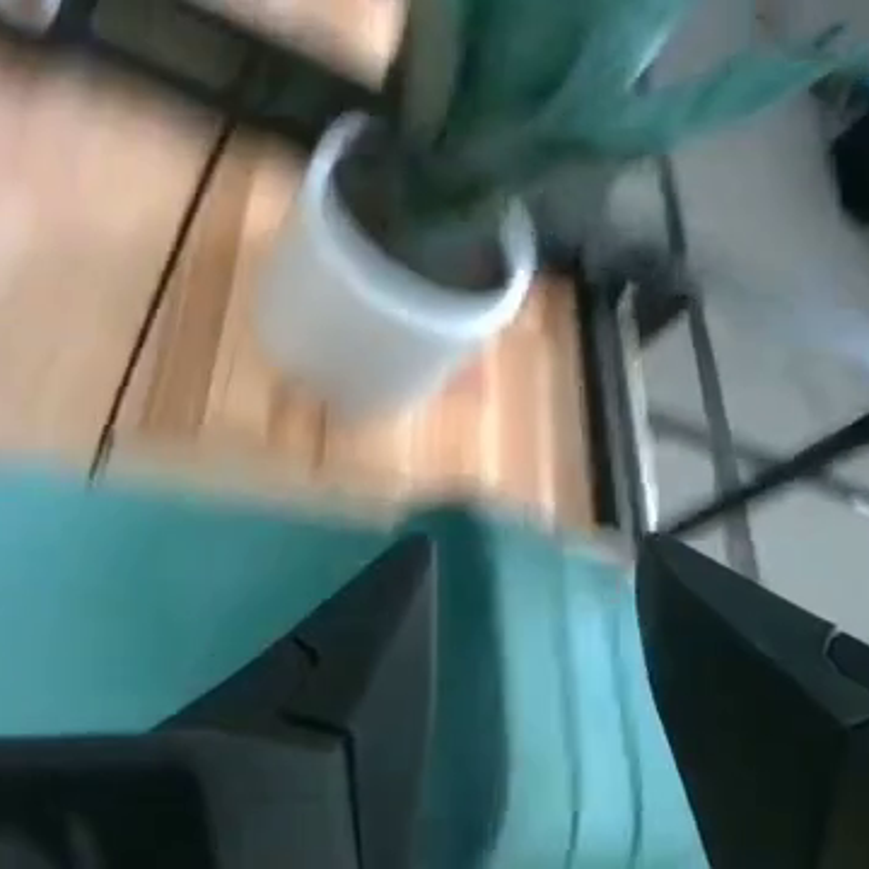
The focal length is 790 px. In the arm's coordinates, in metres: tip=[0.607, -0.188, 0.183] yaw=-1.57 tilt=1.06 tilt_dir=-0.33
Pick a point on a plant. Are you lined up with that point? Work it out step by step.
Plant: at (520, 100)
Spot straight below the gripper: (215, 777)
Offset right in the image ≈ 0.013 m
Offset up in the image ≈ 0.153 m
Image right, in the arm's axes = (cos(yaw), sin(yaw)) = (cos(-1.57), sin(-1.57)) = (0.001, -1.000)
Image up, in the arm's axes = (-sin(yaw), cos(yaw)) = (1.000, 0.001)
Move = offset right × image right + offset up × image up = 0.013 × (0.001, -1.000) + 0.153 × (1.000, 0.001) = (0.153, -0.013) m
New position = tip + move = (0.607, -0.188) + (0.153, -0.013) = (0.760, -0.201) m
Distance to move = √(0.153² + (-0.013)²) = 0.154 m
Lined up (within 0.02 m)? 0.154 ≥ 0.02, so no
